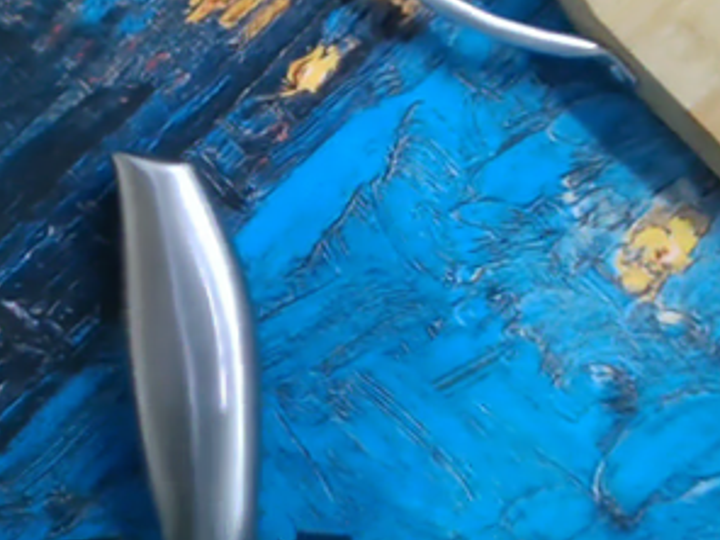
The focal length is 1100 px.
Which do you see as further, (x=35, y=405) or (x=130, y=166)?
(x=35, y=405)

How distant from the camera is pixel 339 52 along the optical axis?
0.29m

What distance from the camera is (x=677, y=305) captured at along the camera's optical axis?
29.4 cm

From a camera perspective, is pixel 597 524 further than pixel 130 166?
Yes

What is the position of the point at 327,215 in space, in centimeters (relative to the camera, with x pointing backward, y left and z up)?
(-28.4, 0.8, 1.4)

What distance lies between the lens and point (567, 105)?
29.2 centimetres

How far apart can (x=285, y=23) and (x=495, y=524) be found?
0.457ft

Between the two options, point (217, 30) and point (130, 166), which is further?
point (217, 30)

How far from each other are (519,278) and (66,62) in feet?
0.42

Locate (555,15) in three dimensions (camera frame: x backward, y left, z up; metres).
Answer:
(-0.291, -0.050, 0.066)

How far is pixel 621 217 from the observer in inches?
11.55

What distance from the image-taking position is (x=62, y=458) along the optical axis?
0.27 meters

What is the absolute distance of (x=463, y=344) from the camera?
0.945 feet

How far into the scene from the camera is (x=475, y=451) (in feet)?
0.94

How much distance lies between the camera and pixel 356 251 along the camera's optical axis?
285 millimetres

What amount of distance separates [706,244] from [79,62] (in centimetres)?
16.8

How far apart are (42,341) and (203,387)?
81mm

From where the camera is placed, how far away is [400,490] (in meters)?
0.28

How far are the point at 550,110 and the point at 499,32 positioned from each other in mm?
26

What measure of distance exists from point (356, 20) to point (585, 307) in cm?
9.5

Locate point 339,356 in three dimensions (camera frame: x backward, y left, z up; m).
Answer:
(-0.284, 0.005, -0.022)
